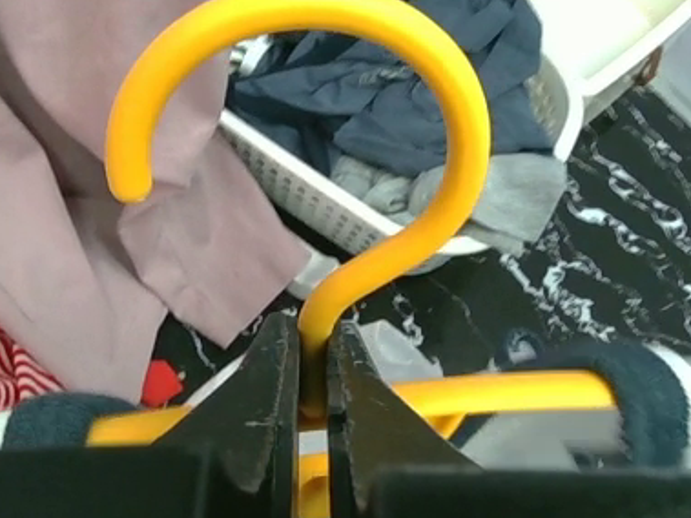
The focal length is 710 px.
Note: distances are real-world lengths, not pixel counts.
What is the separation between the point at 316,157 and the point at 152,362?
0.598 ft

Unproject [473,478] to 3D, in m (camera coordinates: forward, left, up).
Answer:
(0.041, -0.007, -0.013)

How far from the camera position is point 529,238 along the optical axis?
0.456 m

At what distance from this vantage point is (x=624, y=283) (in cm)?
57.7

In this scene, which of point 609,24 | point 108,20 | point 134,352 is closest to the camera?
point 108,20

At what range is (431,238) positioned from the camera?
0.375ft

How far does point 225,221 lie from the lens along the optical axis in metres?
0.479

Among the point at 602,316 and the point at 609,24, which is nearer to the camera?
the point at 602,316

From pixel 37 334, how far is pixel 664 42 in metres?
0.583

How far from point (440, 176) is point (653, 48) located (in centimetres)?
28.3

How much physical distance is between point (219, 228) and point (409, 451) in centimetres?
41.3

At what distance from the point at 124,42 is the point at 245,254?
8.10 inches

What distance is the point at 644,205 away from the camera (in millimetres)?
624

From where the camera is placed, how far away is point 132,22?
0.947 feet

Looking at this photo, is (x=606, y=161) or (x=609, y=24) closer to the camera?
(x=606, y=161)

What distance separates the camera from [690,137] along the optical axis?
681 millimetres

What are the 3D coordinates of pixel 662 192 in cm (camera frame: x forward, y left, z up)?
(63.7, -28.3, 6.0)

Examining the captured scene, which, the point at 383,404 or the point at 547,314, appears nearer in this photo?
the point at 383,404

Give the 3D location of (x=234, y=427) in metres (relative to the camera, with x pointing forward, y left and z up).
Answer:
(0.087, 0.014, -0.020)

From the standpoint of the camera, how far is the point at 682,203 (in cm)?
63.7

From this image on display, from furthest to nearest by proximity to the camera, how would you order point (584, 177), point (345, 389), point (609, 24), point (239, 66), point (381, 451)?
point (609, 24)
point (584, 177)
point (239, 66)
point (345, 389)
point (381, 451)

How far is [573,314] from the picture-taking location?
55.0 centimetres

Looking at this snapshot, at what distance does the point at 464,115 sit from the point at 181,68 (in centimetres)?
3.9
